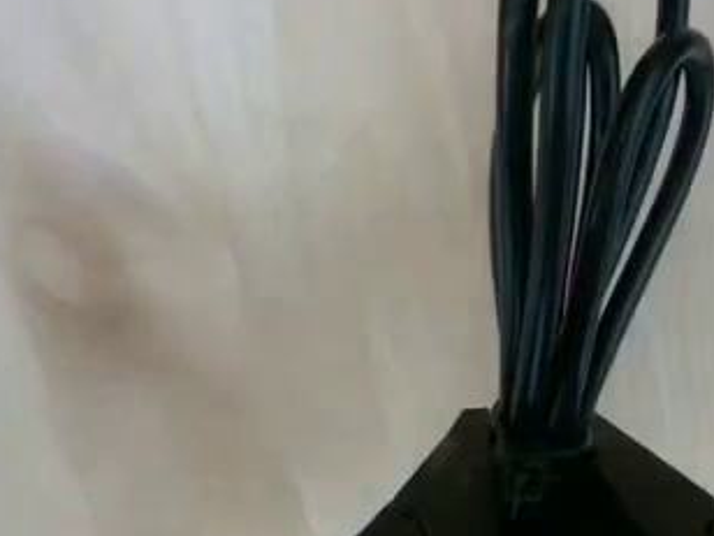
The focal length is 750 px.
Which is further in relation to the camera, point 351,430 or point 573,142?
point 351,430

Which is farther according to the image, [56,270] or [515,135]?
[56,270]

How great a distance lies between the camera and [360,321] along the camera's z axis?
0.456ft

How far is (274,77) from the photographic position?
132mm

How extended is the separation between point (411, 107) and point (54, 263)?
70mm

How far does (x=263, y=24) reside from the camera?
0.429 ft

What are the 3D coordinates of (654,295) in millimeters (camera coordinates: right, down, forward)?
(55, 5, 134)

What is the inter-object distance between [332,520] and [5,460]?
0.064 metres

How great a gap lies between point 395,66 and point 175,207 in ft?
0.151

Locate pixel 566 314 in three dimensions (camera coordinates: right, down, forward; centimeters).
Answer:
(2.5, 0.5, 8.5)

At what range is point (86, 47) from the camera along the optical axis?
134 mm

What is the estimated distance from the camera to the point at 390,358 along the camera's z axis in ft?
0.459

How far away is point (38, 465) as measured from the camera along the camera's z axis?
150 millimetres

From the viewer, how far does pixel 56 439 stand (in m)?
0.148

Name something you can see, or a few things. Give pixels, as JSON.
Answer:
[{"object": "looped cable together", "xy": [536, 428]}]

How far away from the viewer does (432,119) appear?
0.131m

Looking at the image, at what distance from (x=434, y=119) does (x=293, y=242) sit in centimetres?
3.3

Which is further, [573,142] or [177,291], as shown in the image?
[177,291]
